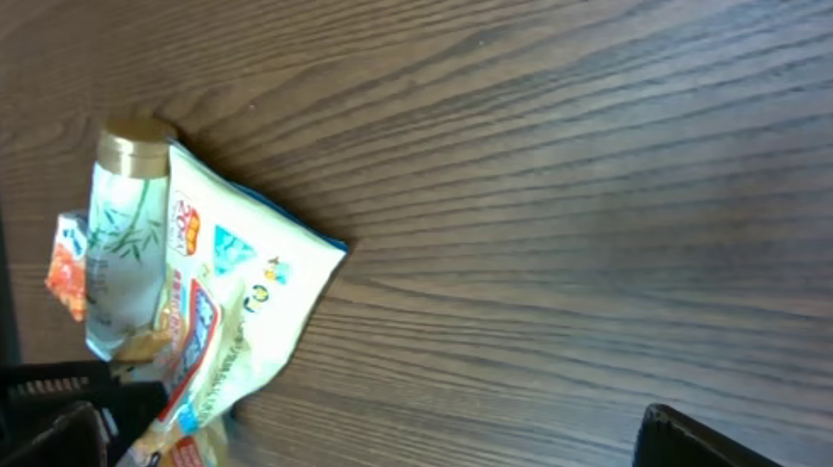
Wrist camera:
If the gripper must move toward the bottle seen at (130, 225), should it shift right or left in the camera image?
left
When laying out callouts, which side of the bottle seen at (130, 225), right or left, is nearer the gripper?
right
